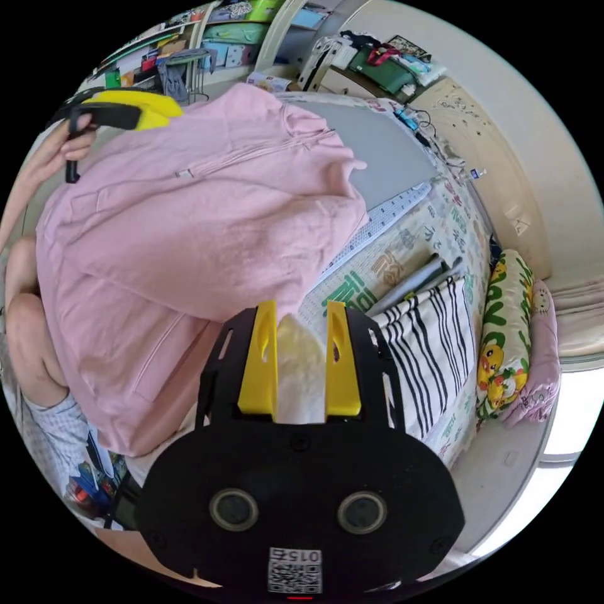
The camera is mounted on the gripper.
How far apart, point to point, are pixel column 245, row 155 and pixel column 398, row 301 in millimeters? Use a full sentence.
The actual distance between pixel column 245, row 155 and pixel column 398, row 301 is close to 506 mm.
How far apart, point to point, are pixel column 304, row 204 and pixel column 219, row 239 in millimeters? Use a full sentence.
The actual distance between pixel column 304, row 204 and pixel column 219, row 239 is close to 194 mm.
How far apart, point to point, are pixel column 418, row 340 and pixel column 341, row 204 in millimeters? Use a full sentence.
The actual distance between pixel column 418, row 340 and pixel column 341, row 204 is close to 381 mm.
